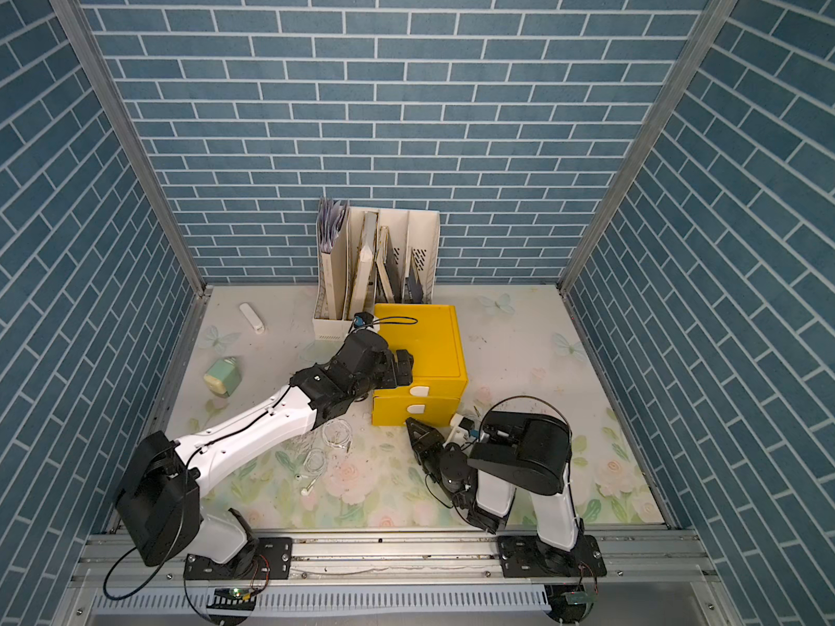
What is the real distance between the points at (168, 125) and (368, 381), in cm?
75.4
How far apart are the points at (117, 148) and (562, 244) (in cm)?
120.4
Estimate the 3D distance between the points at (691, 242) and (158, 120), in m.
1.185
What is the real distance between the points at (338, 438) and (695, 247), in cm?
86.0
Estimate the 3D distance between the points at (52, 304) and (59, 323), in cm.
3.7
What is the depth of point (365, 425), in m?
0.930
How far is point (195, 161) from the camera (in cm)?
95.2
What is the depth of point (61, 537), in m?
0.703
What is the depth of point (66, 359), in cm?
71.7
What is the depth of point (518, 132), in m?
0.903
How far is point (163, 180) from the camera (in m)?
0.989
